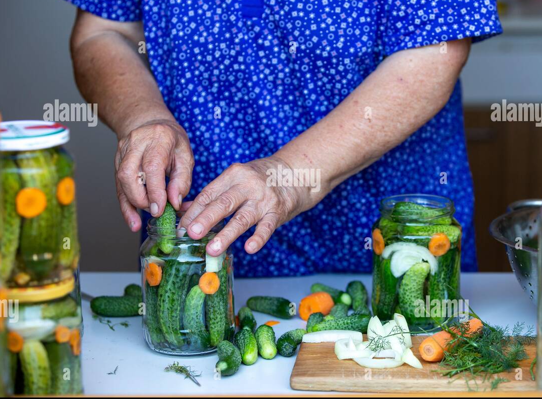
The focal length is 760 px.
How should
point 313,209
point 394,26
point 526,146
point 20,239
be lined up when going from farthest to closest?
point 526,146
point 313,209
point 394,26
point 20,239

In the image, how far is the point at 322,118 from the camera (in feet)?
5.52

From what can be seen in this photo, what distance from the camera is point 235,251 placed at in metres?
1.83

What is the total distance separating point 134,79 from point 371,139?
54 centimetres

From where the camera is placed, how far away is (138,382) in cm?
113

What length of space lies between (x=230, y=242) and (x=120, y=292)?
0.48m

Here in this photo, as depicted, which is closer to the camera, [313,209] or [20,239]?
[20,239]

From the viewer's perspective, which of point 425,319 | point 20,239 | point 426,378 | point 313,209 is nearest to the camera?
point 20,239

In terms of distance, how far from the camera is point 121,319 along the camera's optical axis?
1.42 meters

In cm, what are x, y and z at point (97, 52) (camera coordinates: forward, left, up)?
(176, 40, 34)

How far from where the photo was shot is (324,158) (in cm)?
146

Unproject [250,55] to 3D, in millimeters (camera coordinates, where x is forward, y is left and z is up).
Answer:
(1686, 44, 318)

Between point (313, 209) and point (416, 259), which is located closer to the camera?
point (416, 259)

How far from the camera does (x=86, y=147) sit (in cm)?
362

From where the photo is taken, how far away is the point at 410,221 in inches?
49.6

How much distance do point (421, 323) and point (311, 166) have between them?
37cm

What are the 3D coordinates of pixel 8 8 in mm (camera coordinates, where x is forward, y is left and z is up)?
(3546, 1205, 877)

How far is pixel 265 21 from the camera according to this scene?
166cm

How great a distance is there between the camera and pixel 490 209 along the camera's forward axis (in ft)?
11.4

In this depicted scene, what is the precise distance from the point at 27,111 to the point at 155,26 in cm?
204

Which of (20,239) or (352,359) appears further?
(352,359)

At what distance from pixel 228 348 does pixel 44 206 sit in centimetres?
45

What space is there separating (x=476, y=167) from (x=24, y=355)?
2.91 m
